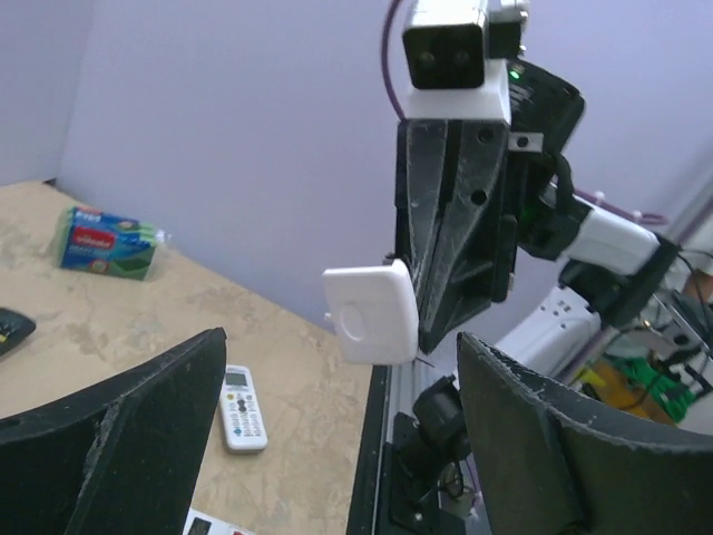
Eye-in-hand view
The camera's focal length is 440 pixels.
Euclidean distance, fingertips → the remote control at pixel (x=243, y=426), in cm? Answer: roughly 43 cm
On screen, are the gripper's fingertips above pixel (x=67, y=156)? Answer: no
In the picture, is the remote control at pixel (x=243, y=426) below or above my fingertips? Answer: below
